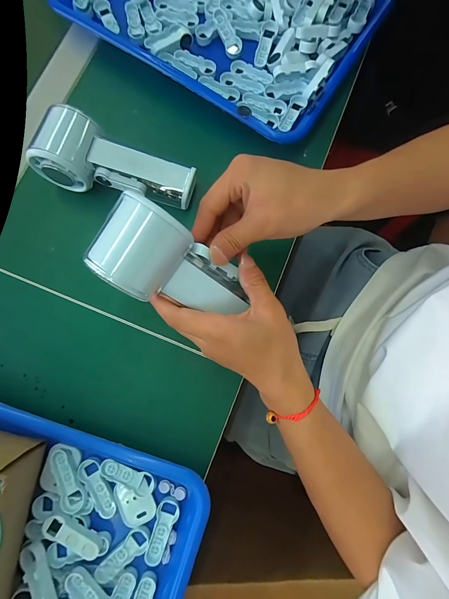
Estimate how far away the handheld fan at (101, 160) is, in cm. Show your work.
Endpoints: (35, 131), (187, 208)
Physical size ≈ 16.7 cm
Size in pixels = √((187 − 35)² + (208 − 131)²) = 170 px
Focal length ≈ 290 px
Depth = focal length × physical size ÷ size in pixels = 290 × 16.7 ÷ 170 = 28.5 cm
